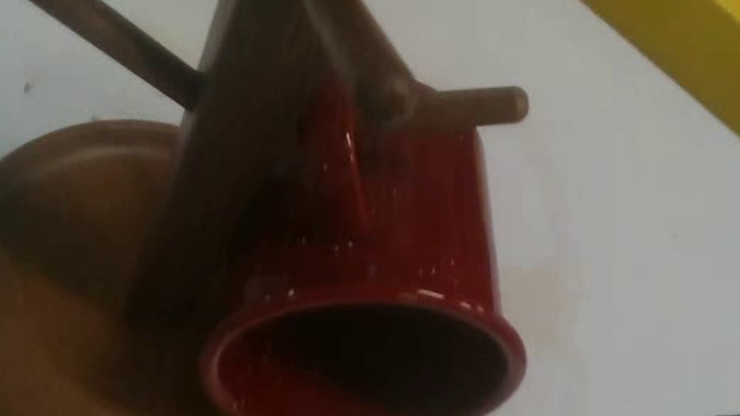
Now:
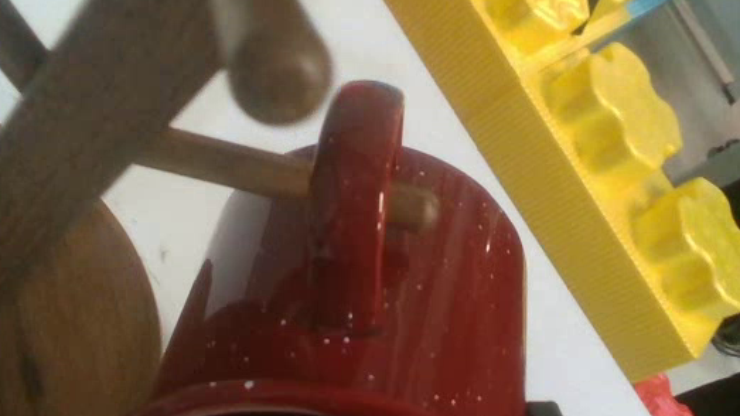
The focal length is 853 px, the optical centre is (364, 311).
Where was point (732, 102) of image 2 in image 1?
out of view
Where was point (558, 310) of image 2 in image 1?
[689, 130]
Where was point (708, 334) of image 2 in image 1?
out of view
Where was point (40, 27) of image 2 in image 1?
[158, 25]
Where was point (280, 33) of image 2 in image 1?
[378, 74]
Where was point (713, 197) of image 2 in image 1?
out of view
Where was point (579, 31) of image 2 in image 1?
out of view
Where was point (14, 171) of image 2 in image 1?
[201, 173]
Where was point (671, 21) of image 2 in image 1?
out of view
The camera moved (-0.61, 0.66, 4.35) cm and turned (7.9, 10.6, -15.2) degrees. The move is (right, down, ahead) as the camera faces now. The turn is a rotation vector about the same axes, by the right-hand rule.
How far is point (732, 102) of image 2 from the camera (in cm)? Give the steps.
Match in image 1: out of view, so can't triangulate
Depth by eye: about 265.2 cm
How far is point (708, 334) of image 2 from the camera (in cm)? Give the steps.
Match in image 1: out of view, so can't triangulate
Depth by eye: about 79.2 cm
